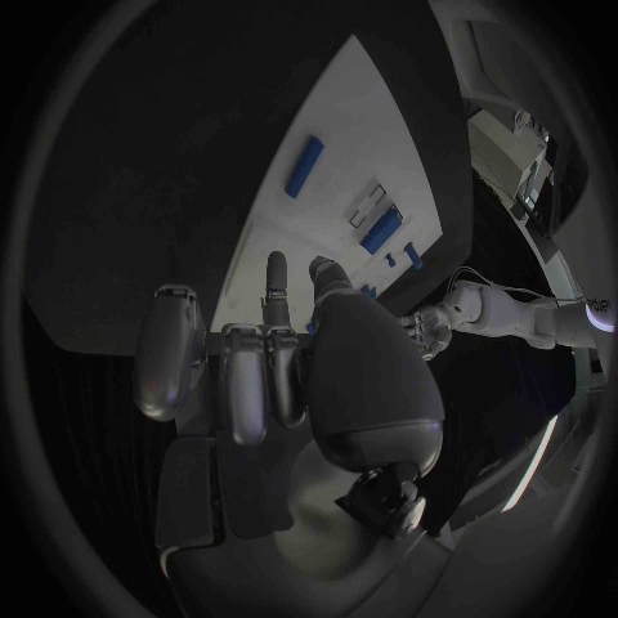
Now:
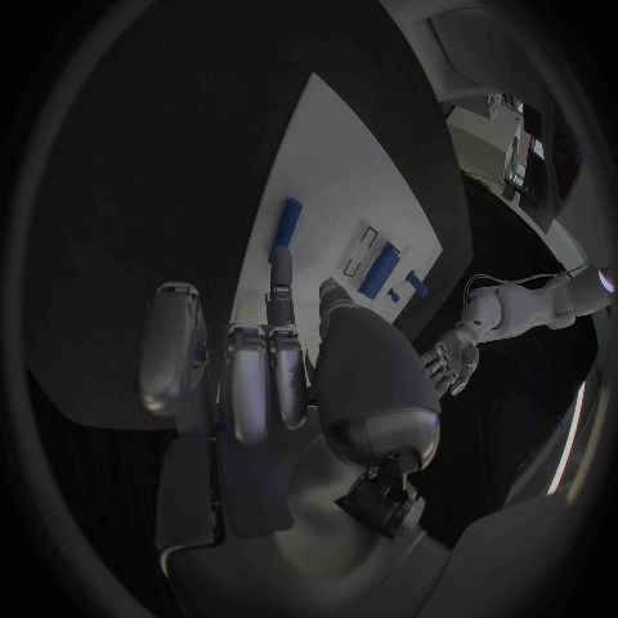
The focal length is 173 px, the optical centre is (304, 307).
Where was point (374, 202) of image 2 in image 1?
[387, 165]
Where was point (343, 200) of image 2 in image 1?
[359, 153]
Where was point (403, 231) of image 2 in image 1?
[409, 201]
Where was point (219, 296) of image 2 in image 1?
[232, 215]
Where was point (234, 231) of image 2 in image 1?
[259, 155]
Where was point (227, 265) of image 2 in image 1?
[245, 186]
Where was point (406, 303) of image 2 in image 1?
[401, 273]
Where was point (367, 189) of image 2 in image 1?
[383, 151]
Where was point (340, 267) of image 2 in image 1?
[347, 215]
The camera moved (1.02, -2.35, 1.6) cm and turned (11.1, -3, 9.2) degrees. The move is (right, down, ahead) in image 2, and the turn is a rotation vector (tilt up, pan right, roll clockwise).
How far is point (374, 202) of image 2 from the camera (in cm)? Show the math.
Same point in image 1: (387, 165)
Lens distortion: too large to triangulate
Estimated depth ≈ 17.1 cm
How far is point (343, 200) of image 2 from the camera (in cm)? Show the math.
Same point in image 1: (359, 153)
Lens distortion: too large to triangulate
Estimated depth ≈ 15.5 cm
